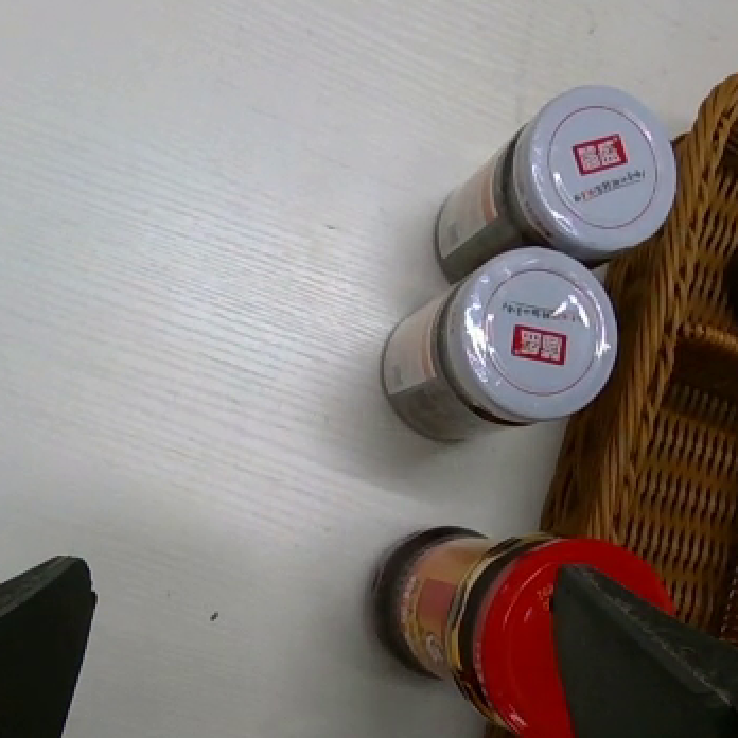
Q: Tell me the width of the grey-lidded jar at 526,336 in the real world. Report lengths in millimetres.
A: ~57 millimetres
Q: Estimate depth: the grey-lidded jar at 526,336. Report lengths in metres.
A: ~0.289 metres
